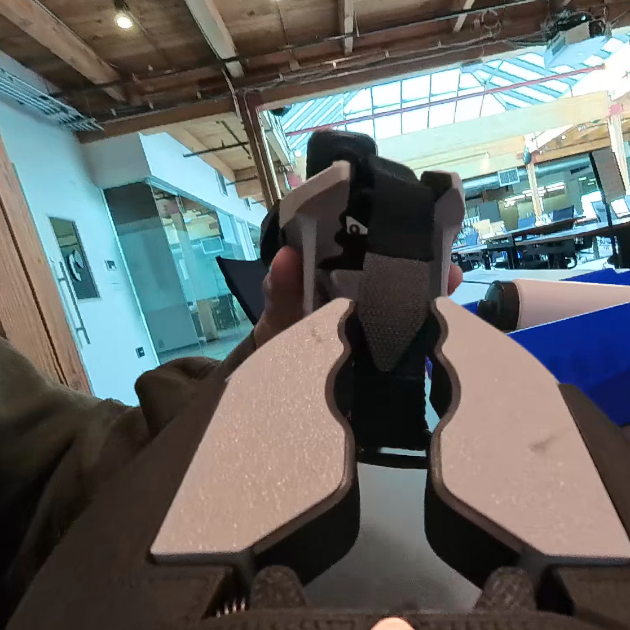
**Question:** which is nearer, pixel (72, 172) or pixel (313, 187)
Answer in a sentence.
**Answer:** When pixel (72, 172) and pixel (313, 187) are compared by distance to the camera, the closer is pixel (313, 187).

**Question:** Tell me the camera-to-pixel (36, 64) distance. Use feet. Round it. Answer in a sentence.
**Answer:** In this image, the depth of pixel (36, 64) is roughly 15 feet.

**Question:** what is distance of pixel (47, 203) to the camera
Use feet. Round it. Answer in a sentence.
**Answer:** Seen from the camera, pixel (47, 203) lies at a depth of 15 feet.

